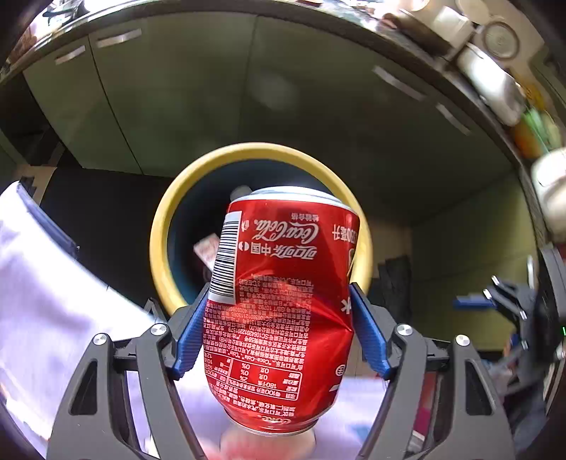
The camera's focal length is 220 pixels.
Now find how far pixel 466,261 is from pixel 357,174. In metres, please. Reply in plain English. The distance of pixel 357,174 from pixel 466,261 is about 0.577 m.
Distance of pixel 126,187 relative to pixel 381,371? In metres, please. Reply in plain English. Measured point to point, pixel 381,371 and pixel 126,187 are 1.050 m apart.
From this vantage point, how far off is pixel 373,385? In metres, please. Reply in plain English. Seen from the camera, pixel 373,385 lies at a depth of 0.177 m.
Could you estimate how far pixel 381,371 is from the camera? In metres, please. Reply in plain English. Along the camera's viewing axis, pixel 381,371 is 0.061 m out.
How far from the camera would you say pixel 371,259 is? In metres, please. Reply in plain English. Pixel 371,259 sits 0.228 m from the camera.
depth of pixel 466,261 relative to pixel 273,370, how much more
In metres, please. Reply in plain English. Pixel 466,261 sits deeper in the scene than pixel 273,370, by 0.558 m.
